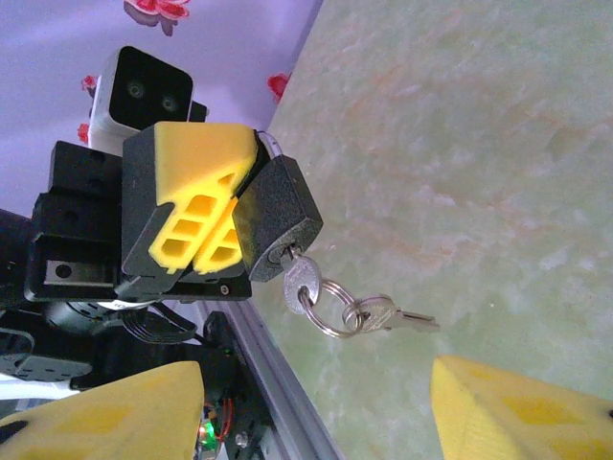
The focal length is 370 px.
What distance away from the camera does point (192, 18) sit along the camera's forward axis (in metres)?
0.57

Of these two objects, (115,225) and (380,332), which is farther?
(380,332)

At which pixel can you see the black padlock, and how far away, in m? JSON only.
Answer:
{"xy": [280, 216], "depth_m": 0.111}

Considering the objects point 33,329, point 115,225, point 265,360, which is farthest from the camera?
point 265,360

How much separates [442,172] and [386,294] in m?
0.10

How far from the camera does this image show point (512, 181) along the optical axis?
21.9 cm

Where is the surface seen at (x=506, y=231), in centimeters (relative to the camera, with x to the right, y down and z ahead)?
(11.3, 0.0, 21.3)

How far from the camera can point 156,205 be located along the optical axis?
5.01 inches

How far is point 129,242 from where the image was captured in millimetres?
140

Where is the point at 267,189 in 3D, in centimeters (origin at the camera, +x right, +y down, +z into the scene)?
(-1.3, -1.3, 11.9)

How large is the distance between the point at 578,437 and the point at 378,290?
8.78 inches

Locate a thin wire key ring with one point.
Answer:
[325,314]

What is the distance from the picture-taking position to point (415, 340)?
0.24 meters

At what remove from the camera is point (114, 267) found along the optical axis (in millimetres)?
163

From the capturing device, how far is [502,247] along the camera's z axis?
21.1 centimetres

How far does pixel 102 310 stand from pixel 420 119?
0.861 ft

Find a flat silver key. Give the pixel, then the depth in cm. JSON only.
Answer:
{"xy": [299, 278], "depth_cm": 10.7}

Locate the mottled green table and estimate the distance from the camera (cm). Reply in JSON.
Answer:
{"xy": [460, 115], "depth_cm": 26.7}

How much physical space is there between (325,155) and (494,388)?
35.7 cm

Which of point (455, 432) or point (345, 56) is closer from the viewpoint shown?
point (455, 432)

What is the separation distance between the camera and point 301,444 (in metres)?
0.30
